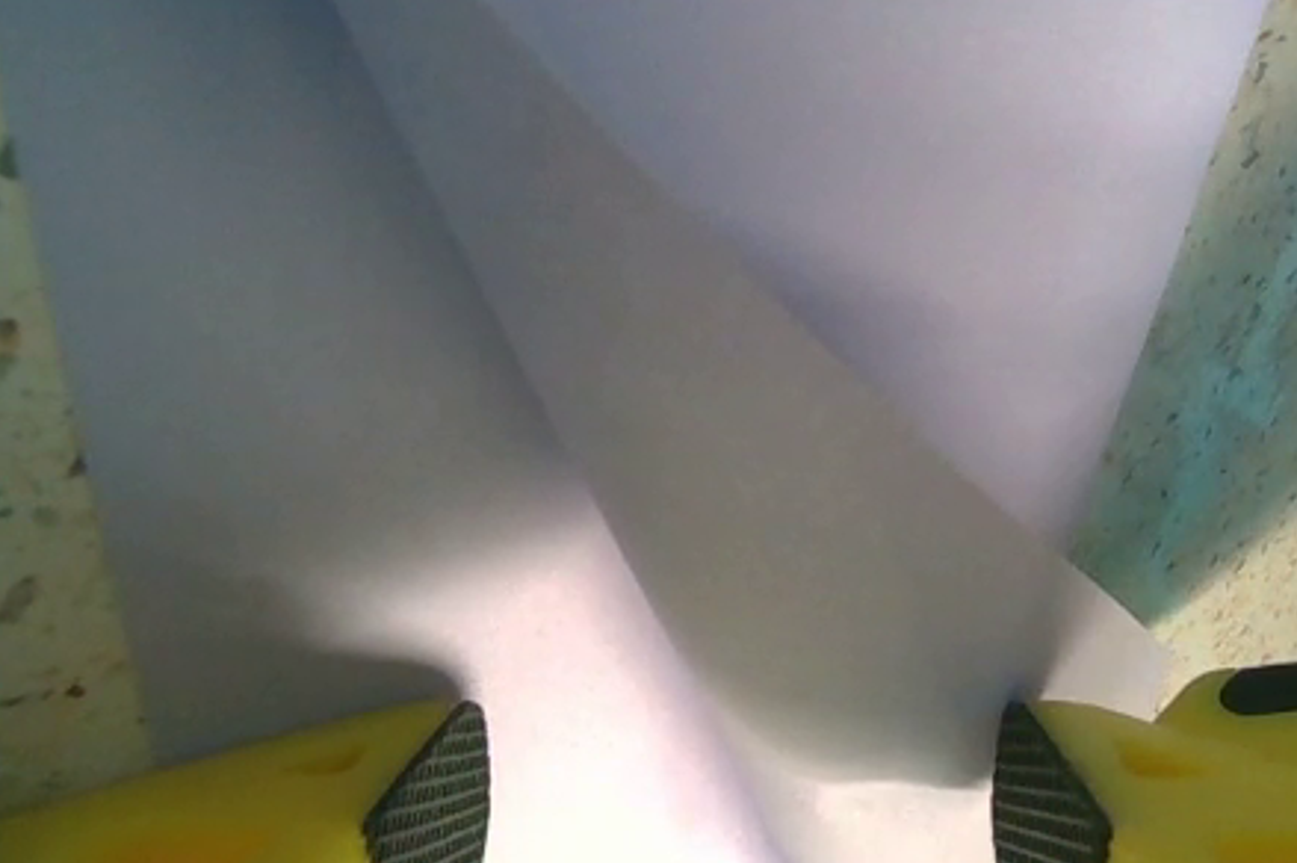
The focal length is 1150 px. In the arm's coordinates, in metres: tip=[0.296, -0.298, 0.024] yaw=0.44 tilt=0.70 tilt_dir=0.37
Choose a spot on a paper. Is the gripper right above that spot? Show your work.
Paper: at (740, 834)
Spot straight below the gripper: (635, 659)
Gap right in the picture ≈ 0.012 m
Gap up in the picture ≈ -0.035 m
Picture right, in the arm's axes = (cos(yaw), sin(yaw)) = (cos(0.44), sin(0.44)) = (0.905, 0.426)
Picture up, in the arm's axes = (-sin(yaw), cos(yaw)) = (-0.426, 0.905)
Move = gap right × picture right + gap up × picture up = 0.012 × (0.905, 0.426) + (-0.035) × (-0.426, 0.905) = (0.026, -0.027) m
Goal = tip + move = (0.296, -0.298) + (0.026, -0.027) = (0.322, -0.325) m
Length of the move = √(0.026² + (-0.027)²) = 0.037 m
Lined up (within 0.02 m)? 0.037 ≥ 0.02, so no
